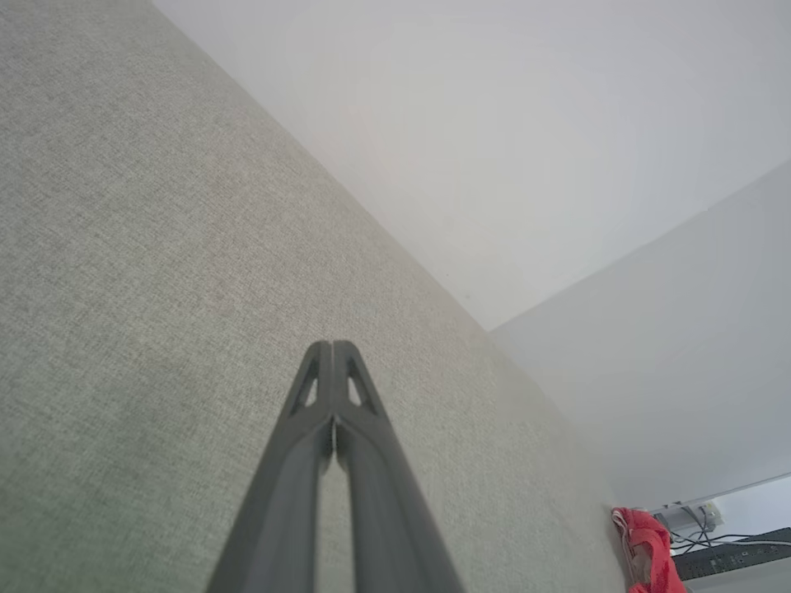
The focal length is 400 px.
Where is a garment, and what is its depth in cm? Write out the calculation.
Location: (647, 548)
Endpoints: (626, 555), (670, 545)
Span in the image = √((670 − 626)² + (555 − 545)²) = 45 px
Actual span ≈ 4.7 cm
Distance from the camera = focal length × actual span ÷ span in the image = 400 × 4.7 ÷ 45 = 41.8 cm
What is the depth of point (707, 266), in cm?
63.6
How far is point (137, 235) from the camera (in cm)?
19.7
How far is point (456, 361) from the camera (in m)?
0.369
